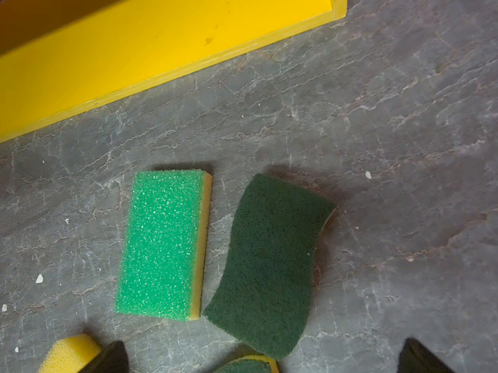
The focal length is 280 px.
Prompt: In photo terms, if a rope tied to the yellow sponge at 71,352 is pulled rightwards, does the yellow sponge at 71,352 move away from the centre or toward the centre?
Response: toward the centre

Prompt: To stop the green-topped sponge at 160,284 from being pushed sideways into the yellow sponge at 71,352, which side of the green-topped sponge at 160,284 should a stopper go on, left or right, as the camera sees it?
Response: left

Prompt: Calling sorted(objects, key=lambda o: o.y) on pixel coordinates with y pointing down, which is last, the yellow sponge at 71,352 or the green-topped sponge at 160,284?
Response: the yellow sponge

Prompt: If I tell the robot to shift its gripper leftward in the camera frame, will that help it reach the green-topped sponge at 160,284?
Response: yes

